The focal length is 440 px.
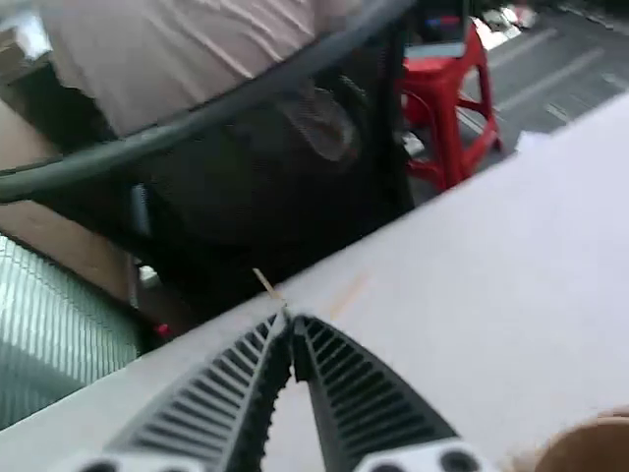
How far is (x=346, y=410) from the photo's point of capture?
9.5 cm

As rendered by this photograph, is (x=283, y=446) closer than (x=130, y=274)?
Yes

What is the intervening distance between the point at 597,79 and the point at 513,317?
1609 mm

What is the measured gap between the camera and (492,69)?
179.6cm

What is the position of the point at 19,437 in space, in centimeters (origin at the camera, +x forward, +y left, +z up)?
(46.2, 30.9, -21.0)

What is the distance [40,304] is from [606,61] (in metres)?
1.953

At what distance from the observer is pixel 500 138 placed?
155.8 cm

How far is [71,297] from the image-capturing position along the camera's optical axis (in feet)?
3.289

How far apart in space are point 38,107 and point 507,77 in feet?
5.321

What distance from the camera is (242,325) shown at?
464mm

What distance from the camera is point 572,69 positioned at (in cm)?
166.2

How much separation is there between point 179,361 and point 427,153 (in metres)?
1.190

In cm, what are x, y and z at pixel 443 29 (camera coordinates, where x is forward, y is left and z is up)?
(120.7, -34.9, 56.2)

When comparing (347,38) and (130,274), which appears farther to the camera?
(130,274)

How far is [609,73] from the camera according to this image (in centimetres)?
159.3

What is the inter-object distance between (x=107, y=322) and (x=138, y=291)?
14.3cm

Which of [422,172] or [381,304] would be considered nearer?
[381,304]

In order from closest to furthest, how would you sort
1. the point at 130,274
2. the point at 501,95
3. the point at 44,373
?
1. the point at 44,373
2. the point at 130,274
3. the point at 501,95

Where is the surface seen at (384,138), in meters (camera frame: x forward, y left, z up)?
(0.640, -0.101, 0.142)

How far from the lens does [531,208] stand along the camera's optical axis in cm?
44.6

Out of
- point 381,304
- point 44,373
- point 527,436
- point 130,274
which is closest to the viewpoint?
point 527,436

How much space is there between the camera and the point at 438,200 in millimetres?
490

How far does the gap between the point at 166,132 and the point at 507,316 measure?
344 mm
